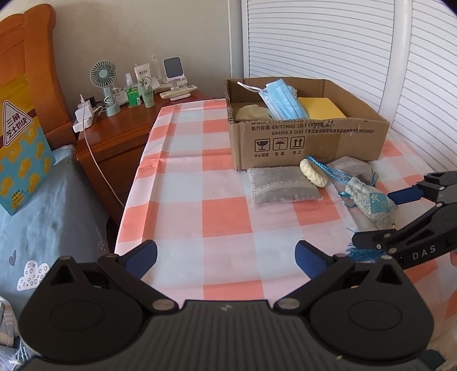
Q1. Roughly how long would you say the grey pouch at pixel (x=283, y=183) is in m? Leave out the unit.
A1. 0.074

Q2. Between the yellow sponge at pixel (x=319, y=108) and the grey pouch at pixel (x=283, y=183), which is further from where the shot was taken?
A2. yellow sponge

Q3. What depth does the camera see the wooden nightstand at pixel (x=118, y=138) at in m? Leave out the unit.
A3. 0.527

Q4. What's the range from the camera to the blue face mask at pixel (x=278, y=97) in m? Leave out the unit.
A4. 0.316

